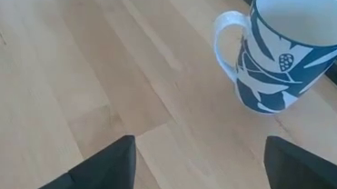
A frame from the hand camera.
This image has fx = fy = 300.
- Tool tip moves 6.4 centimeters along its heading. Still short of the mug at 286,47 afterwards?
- Yes.
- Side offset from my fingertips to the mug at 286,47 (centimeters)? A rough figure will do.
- 8 centimeters right.
